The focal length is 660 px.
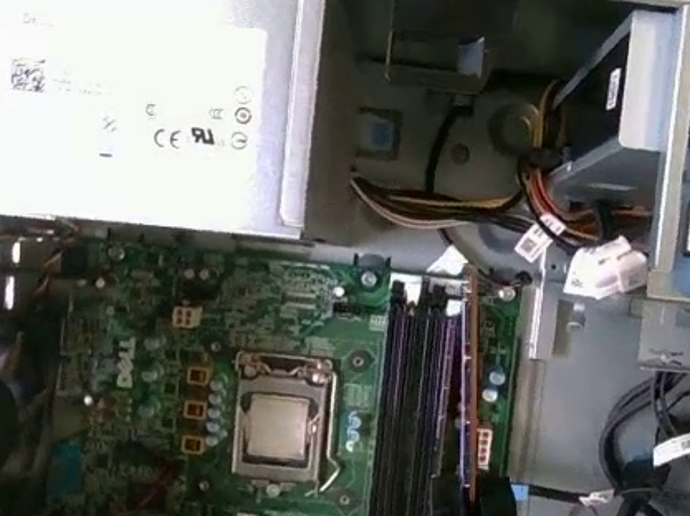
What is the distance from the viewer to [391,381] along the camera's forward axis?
1.098ft

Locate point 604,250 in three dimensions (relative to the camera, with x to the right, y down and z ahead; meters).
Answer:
(0.092, -0.003, 0.223)

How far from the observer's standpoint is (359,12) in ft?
0.791

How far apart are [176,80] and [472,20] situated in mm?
90

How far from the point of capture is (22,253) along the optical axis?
0.307 m

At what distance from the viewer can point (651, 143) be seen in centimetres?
18.9

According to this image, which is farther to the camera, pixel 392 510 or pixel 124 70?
pixel 392 510

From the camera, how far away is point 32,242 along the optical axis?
1.008 feet

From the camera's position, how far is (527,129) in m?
0.345

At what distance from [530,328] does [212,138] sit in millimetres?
209

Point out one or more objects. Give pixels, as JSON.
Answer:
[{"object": "ram", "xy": [470, 394]}]

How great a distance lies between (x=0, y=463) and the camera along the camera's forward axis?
273mm

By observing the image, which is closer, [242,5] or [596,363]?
[242,5]

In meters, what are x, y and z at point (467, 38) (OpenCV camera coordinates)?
(0.037, -0.066, 0.198)

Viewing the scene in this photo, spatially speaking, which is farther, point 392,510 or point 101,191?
point 392,510

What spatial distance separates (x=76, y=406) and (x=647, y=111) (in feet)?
1.018

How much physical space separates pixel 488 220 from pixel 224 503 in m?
0.205

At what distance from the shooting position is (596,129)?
220mm
